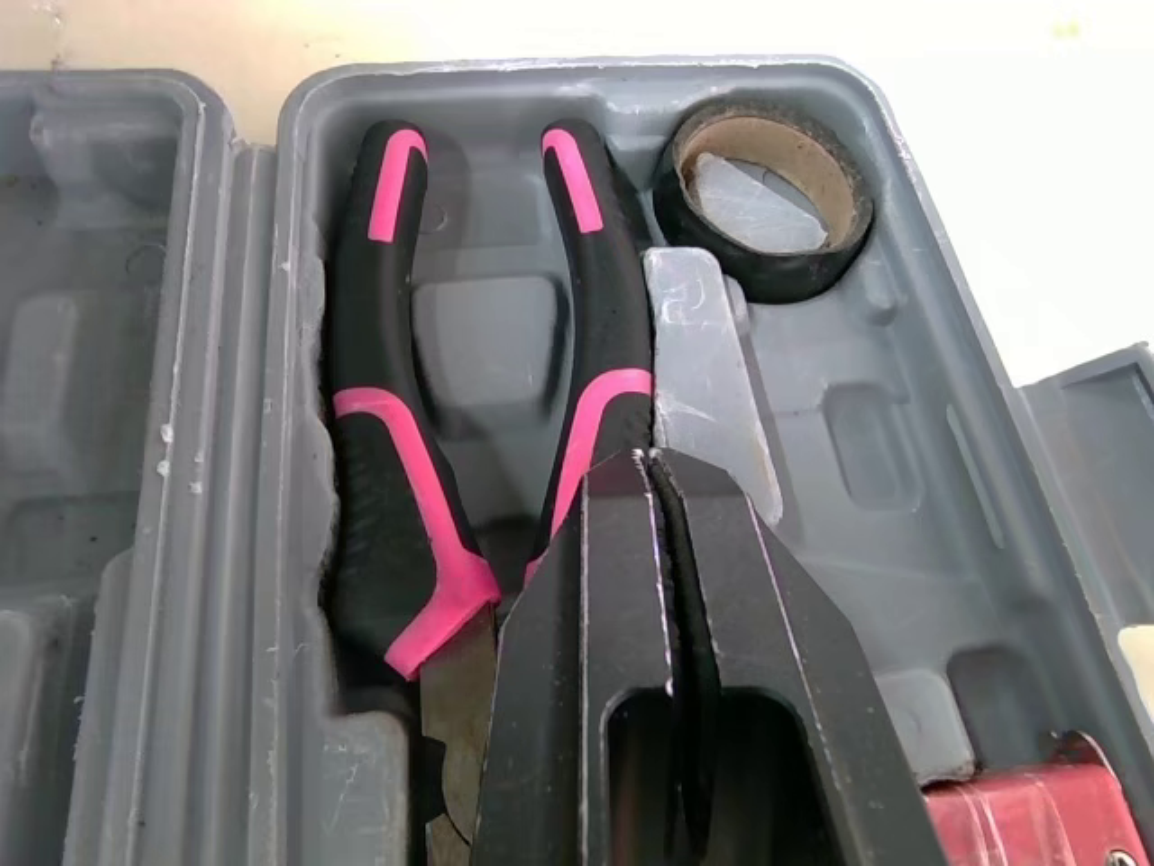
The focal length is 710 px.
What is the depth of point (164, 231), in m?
0.119
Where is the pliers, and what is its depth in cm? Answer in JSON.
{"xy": [415, 594], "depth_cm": 8.6}
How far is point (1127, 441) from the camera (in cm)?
10.5
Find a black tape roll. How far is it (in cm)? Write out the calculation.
Location: (760, 134)
Opposite edges: (675, 133), (851, 259)
Apparent size = √((851 - 675)² + (259 - 133)²) = 216 px
Physical size ≈ 3.9 cm
Depth = focal length · physical size / apparent size = 710 · 3.9 / 216 = 12.8 cm
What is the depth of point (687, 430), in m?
0.104
